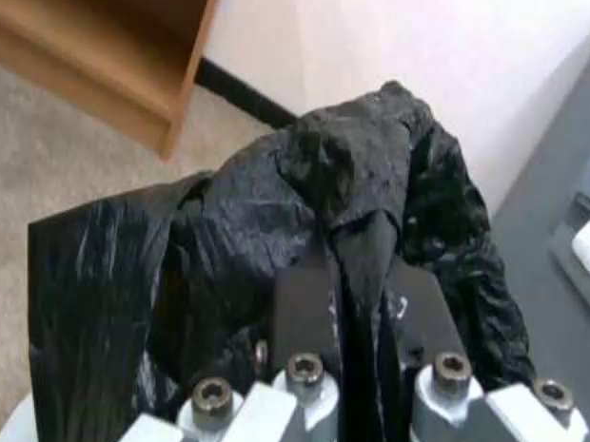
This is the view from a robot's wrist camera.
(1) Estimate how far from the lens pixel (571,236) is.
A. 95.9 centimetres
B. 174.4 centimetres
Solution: A. 95.9 centimetres
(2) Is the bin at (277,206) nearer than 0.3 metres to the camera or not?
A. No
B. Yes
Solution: B. Yes
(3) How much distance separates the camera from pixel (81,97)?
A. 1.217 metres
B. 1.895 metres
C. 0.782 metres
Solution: C. 0.782 metres
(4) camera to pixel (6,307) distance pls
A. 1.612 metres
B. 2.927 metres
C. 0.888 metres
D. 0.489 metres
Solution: D. 0.489 metres
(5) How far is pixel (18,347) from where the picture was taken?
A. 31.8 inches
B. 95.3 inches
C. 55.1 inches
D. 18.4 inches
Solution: D. 18.4 inches
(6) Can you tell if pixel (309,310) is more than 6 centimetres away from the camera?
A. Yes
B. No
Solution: A. Yes
